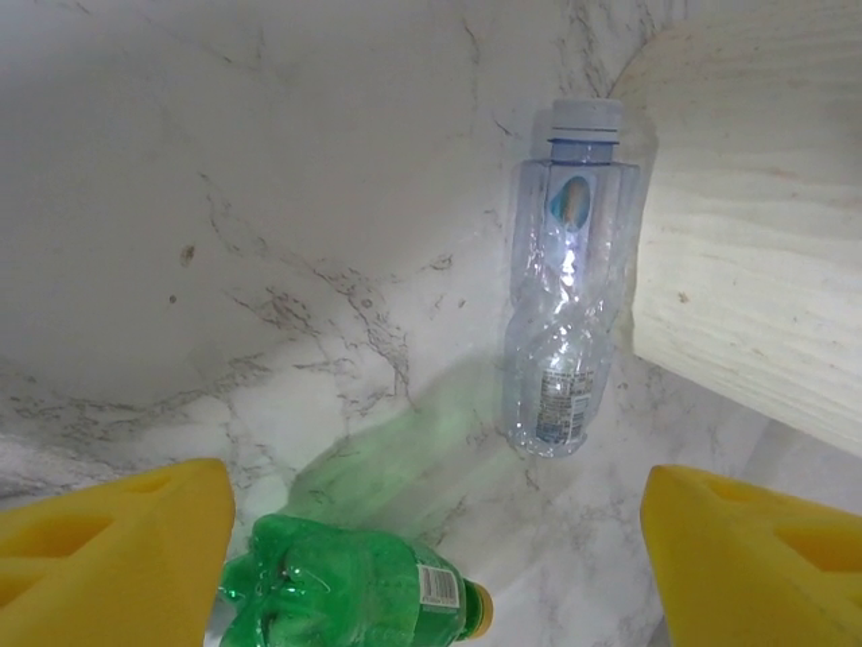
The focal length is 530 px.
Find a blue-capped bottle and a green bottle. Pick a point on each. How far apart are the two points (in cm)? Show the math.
Blue-capped bottle: pixel (575, 219), depth ≈ 24.3 cm
Green bottle: pixel (313, 585), depth ≈ 19.8 cm
Difference in the image plane ≈ 18.4 cm
Depth difference = 24.3 - 19.8 = 4.5 cm
Straight-line distance = √(difference in the image plane² + depth difference²) = √(18.4² + 4.5²) = 18.9 cm
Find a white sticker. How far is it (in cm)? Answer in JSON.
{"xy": [438, 585], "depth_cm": 24.4}
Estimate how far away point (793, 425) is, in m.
0.272
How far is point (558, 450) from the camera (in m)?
0.283
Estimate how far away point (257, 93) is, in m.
0.179
